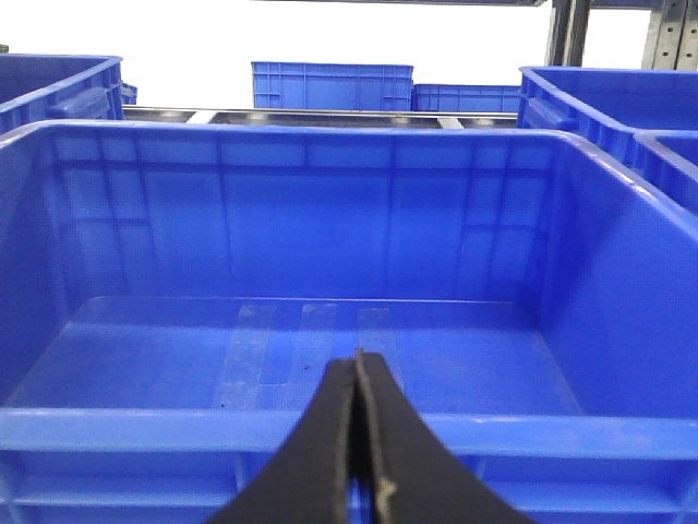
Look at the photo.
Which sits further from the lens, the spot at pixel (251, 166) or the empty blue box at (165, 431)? spot at pixel (251, 166)
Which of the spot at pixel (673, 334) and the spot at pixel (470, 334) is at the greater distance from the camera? spot at pixel (470, 334)
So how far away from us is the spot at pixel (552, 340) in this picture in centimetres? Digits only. 41.8
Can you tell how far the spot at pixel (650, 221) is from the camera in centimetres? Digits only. 29.8
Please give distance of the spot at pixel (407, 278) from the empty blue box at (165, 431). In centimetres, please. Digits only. 33.6
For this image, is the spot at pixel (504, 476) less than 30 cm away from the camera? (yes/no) Yes
